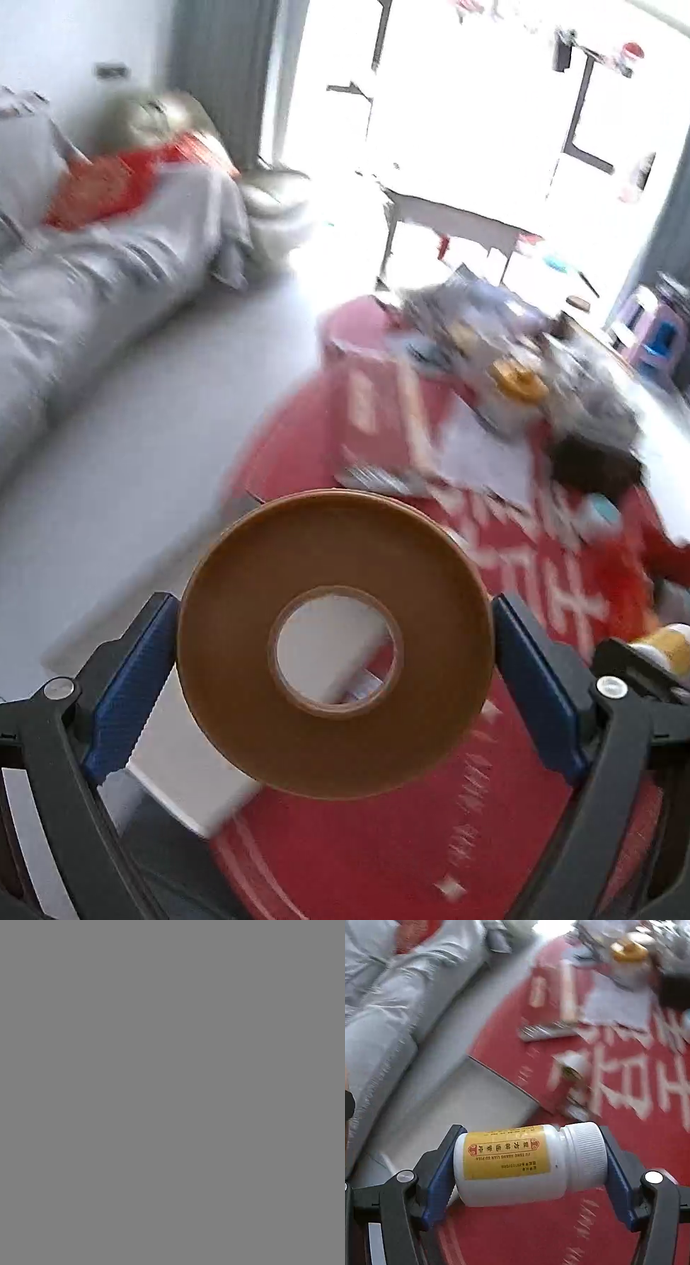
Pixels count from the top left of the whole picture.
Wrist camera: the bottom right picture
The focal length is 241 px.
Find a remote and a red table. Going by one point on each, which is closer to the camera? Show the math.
Remote: pixel (547, 1031), depth ≈ 47.1 cm
Red table: pixel (566, 1249), depth ≈ 24.9 cm
Depths: 24.9 < 47.1
Closer to the camera: red table
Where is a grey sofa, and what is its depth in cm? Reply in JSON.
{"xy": [371, 996], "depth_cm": 90.9}
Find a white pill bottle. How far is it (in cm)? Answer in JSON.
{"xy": [527, 1163], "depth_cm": 8.6}
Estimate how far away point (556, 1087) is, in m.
0.411
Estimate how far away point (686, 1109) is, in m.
0.323
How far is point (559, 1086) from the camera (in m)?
0.408
